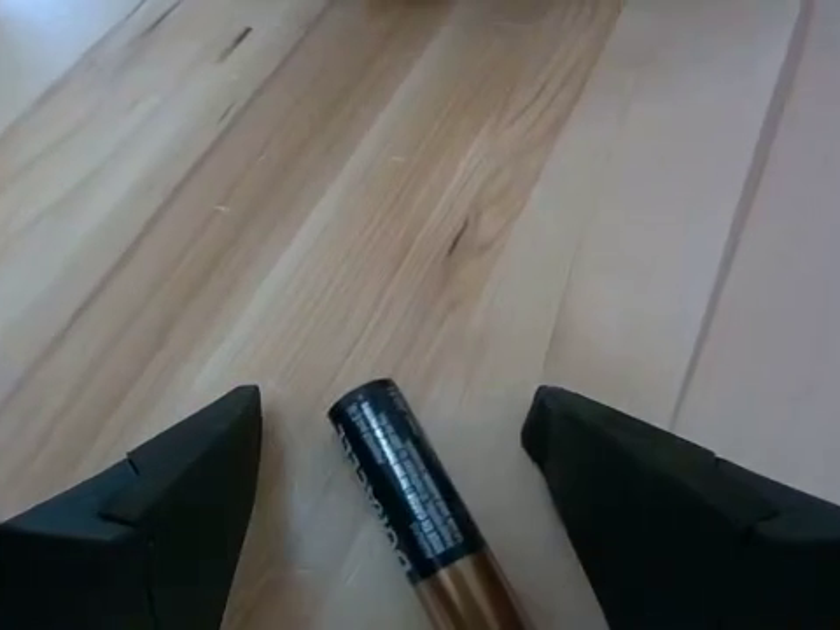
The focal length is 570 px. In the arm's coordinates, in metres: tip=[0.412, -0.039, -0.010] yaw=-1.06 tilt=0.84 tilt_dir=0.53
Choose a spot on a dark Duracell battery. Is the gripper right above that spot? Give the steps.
Dark Duracell battery: at (434, 536)
Going straight down, the gripper lands at: (397, 419)
Error right in the image ≈ 0.004 m
Error up in the image ≈ -0.024 m
Image right, in the arm's axes = (cos(yaw), sin(yaw)) = (cos(-1.06), sin(-1.06)) = (0.489, -0.872)
Image up, in the arm's axes = (-sin(yaw), cos(yaw)) = (0.872, 0.489)
Move = error right × image right + error up × image up = 0.004 × (0.489, -0.872) + (-0.024) × (0.872, 0.489) = (-0.019, -0.015) m
Target = tip + move = (0.412, -0.039) + (-0.019, -0.015) = (0.393, -0.054) m
Distance to move = √((-0.019)² + (-0.015)²) = 0.024 m
Lined up (within 0.02 m)? 0.024 ≥ 0.02, so no
